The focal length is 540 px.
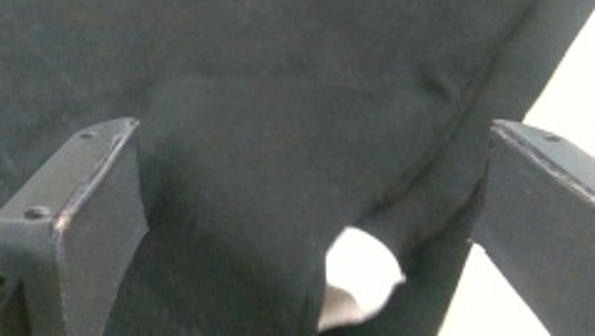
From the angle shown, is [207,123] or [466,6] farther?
[466,6]

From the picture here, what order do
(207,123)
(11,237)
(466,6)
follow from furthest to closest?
(466,6) → (207,123) → (11,237)

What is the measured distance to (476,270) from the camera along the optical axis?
12.4 cm

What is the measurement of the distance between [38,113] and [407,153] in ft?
0.282

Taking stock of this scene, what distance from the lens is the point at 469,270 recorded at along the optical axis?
0.124 m

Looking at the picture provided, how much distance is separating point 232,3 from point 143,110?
0.041 metres

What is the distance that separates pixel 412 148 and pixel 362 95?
2.0 centimetres

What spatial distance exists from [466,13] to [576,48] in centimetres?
5.2

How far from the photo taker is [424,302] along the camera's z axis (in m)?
0.111

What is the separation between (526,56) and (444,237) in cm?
5.5

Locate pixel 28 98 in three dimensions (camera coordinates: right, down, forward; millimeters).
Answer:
(-66, -17, 127)

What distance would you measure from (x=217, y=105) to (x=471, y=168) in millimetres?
58

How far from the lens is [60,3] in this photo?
0.479 feet

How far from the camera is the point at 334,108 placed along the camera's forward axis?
127 millimetres

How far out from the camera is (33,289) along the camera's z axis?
64 millimetres

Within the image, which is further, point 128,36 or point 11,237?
point 128,36

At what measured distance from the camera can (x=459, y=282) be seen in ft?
0.403

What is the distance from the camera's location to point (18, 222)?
6.2 centimetres

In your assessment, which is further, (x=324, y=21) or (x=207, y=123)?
(x=324, y=21)

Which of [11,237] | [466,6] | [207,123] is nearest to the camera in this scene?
[11,237]

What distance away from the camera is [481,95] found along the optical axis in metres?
0.132

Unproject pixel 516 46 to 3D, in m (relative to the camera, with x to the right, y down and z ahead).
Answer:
(0.056, -0.031, 0.139)

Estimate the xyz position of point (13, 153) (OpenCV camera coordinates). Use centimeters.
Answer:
(-6.4, -0.3, 11.8)
